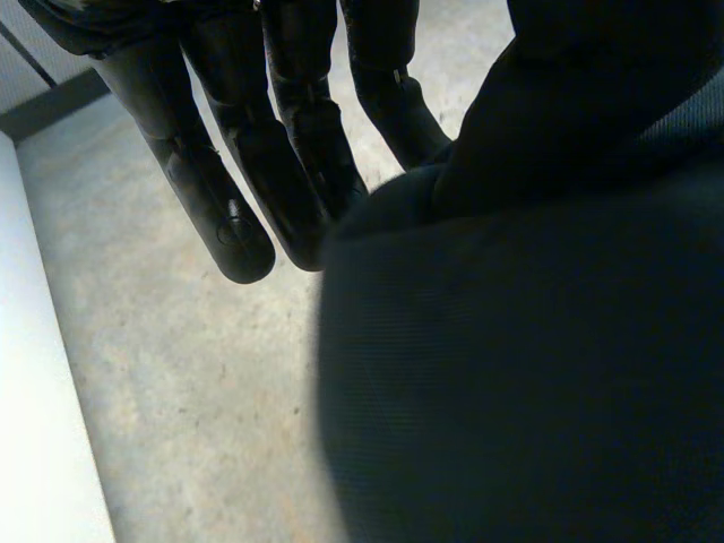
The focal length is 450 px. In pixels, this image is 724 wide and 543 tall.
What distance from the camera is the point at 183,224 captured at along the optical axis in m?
0.776

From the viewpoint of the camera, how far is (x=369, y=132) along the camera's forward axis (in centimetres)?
77.2

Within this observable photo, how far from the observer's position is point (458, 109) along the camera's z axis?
0.800m

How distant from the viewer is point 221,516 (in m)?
0.583
